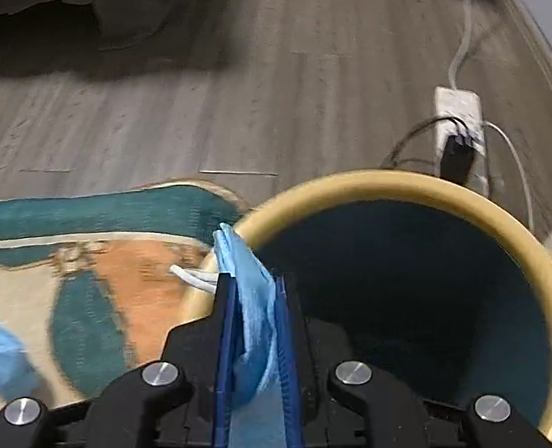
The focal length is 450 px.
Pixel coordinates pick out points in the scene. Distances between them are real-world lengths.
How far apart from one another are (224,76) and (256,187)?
0.273 metres

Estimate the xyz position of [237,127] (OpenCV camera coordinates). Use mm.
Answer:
(-63, -160, 725)

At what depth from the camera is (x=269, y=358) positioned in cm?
11.3

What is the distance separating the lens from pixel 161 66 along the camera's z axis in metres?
0.832

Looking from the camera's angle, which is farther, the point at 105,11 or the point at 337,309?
the point at 105,11

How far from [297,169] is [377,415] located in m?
0.606

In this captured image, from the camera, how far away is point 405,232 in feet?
1.091

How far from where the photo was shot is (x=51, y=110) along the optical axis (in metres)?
0.796

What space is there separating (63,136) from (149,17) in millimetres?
332

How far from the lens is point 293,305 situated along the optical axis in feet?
0.349

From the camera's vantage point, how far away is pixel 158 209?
13.44 inches

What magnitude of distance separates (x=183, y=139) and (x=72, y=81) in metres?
0.340

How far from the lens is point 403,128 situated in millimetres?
694

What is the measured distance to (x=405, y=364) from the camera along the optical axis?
17.90 inches

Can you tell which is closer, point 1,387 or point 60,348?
point 1,387

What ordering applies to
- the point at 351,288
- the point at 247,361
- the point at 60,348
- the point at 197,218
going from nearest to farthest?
the point at 247,361
the point at 60,348
the point at 197,218
the point at 351,288

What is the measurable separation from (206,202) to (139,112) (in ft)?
1.588

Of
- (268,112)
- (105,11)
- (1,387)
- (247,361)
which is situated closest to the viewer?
(247,361)

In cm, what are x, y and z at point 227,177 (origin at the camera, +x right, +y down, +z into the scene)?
(-7.3, -7.0, 67.0)

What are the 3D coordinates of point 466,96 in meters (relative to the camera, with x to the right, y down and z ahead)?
(0.328, -0.211, 0.686)

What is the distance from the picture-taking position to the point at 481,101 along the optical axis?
715mm

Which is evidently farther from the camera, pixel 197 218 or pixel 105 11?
pixel 105 11

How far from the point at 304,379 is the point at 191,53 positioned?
0.870 meters
